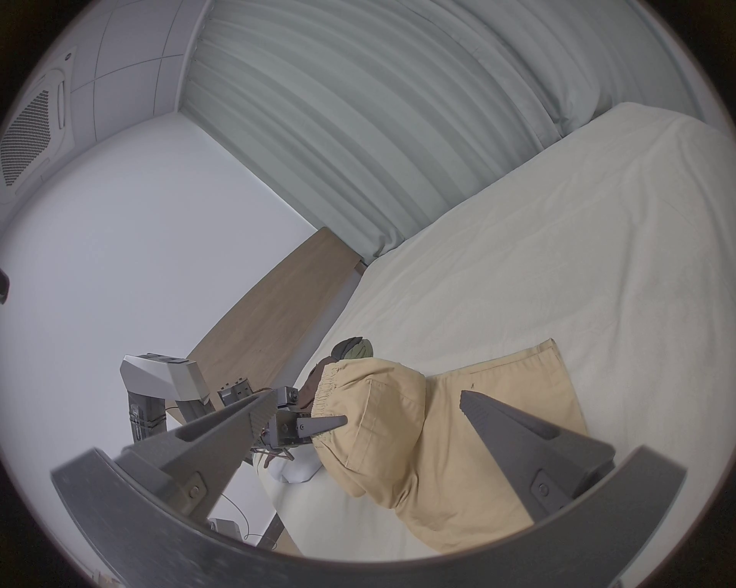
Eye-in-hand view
### From the camera, how far is the spot at <384, 140> in feet? Answer in a sentence.
The camera is 3.0 feet from the spot at <384, 140>.

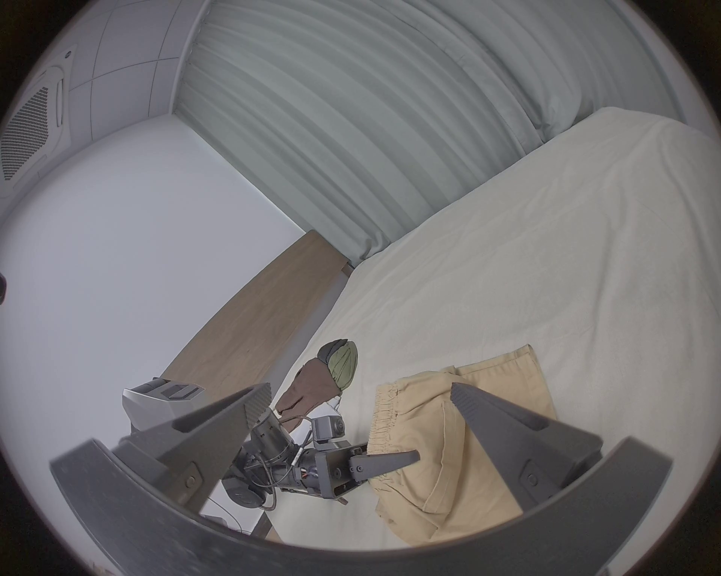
### From the camera, how far is the spot at <344, 219> in feet? Answer in a sentence.
The camera is 4.4 feet from the spot at <344, 219>.

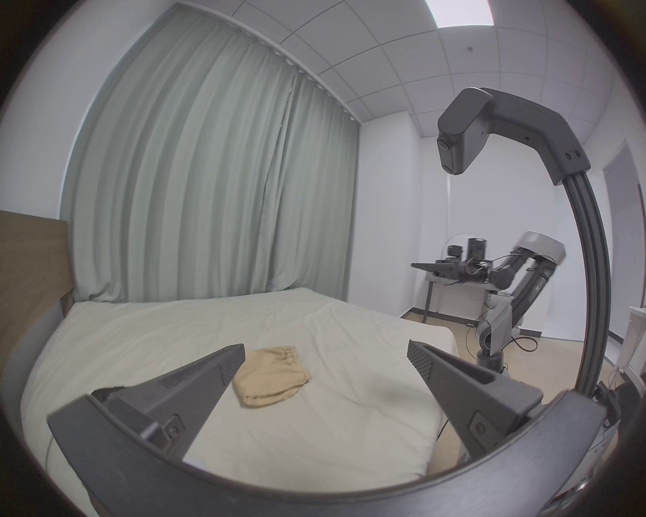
### From the camera, how far is the spot at <440, 289> in feet? Answer in a sentence.
The camera is 7.4 feet from the spot at <440, 289>.

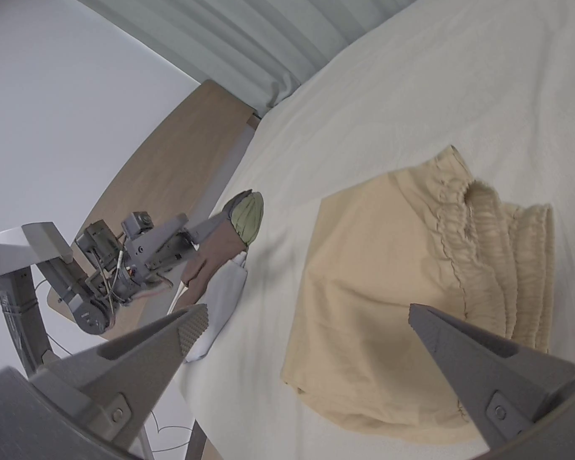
### From the camera, how far is the spot at <449, 85> in feet? Answer in a sentence.
The camera is 0.8 feet from the spot at <449, 85>.

